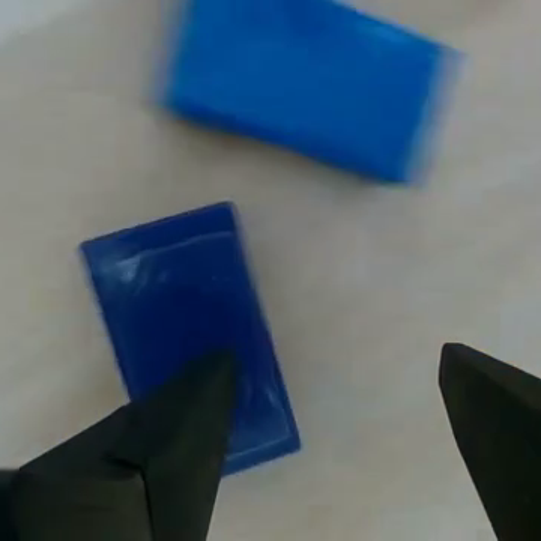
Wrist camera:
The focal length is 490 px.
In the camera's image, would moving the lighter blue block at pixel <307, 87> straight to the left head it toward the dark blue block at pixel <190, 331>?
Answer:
yes
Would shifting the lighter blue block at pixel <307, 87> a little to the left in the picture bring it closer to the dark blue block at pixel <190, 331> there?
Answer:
yes
